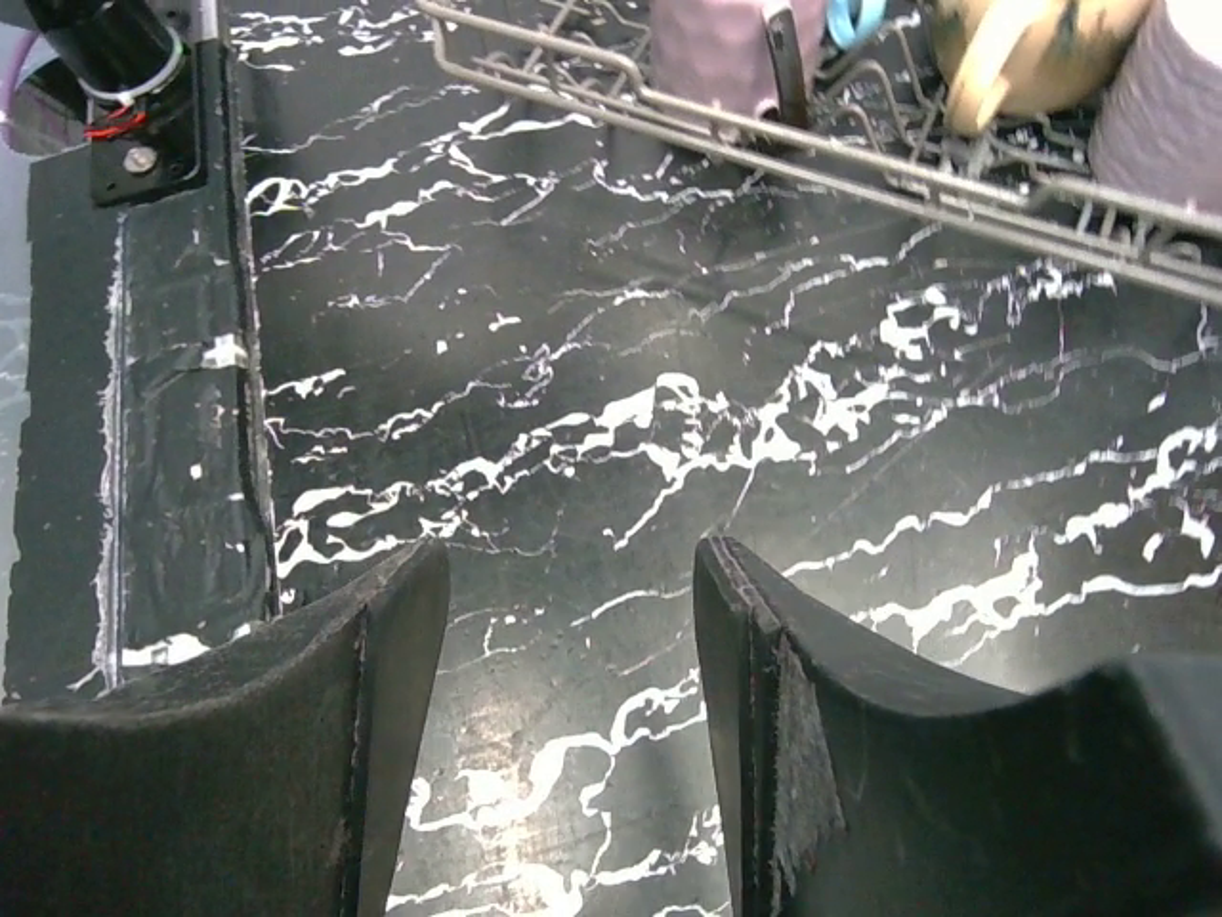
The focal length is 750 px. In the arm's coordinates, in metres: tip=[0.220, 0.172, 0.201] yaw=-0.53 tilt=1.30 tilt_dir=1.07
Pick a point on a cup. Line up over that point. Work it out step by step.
Cup: pixel (1156, 138)
Going straight down, the gripper lands at: (627, 680)
Error right in the picture ≈ 0.241 m
Error up in the picture ≈ 0.215 m
Picture right, in the arm's axes = (cos(yaw), sin(yaw)) = (cos(-0.53), sin(-0.53)) = (0.863, -0.506)
Picture up, in the arm's axes = (-sin(yaw), cos(yaw)) = (0.506, 0.863)
Move = error right × picture right + error up × picture up = 0.241 × (0.863, -0.506) + 0.215 × (0.506, 0.863) = (0.317, 0.064) m
Target = tip + move = (0.220, 0.172) + (0.317, 0.064) = (0.537, 0.236) m
Distance to move = √(0.317² + 0.064²) = 0.323 m
Already lined up (within 0.02 m)? 0.323 ≥ 0.02, so no
